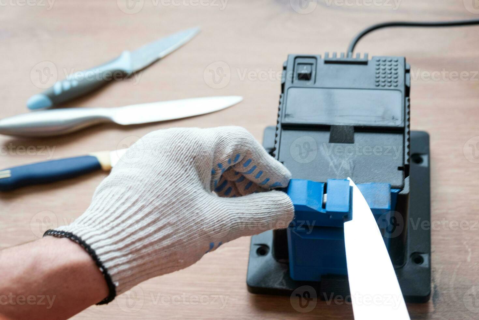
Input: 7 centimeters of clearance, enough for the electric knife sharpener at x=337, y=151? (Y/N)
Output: N
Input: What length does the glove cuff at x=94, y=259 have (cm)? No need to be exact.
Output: 7 centimeters
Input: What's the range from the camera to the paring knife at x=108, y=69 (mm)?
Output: 782 millimeters
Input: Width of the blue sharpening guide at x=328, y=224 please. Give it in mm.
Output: 91 millimeters
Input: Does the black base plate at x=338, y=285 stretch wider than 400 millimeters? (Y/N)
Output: N
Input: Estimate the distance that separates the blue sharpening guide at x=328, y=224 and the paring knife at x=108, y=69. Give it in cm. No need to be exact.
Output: 34 centimeters
